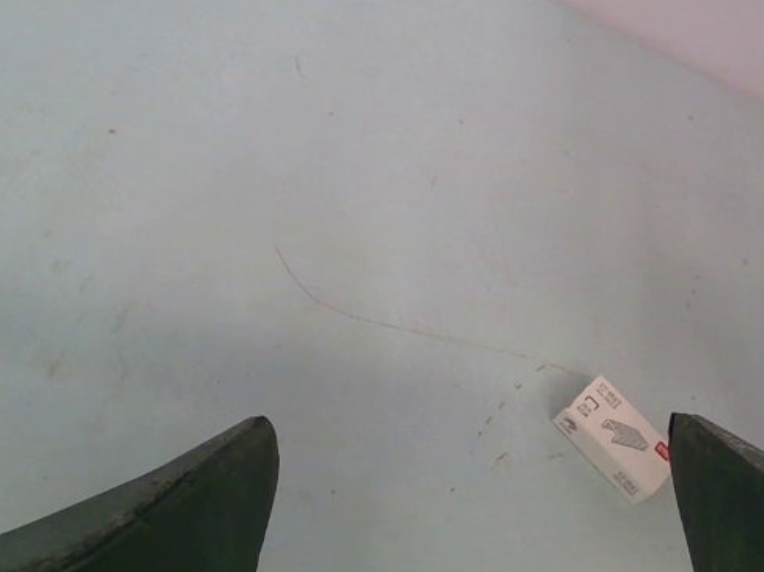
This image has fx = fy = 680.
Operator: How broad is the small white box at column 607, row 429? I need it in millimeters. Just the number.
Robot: 32
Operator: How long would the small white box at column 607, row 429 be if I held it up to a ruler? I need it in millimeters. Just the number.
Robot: 54
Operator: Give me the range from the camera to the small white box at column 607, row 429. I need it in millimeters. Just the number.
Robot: 307
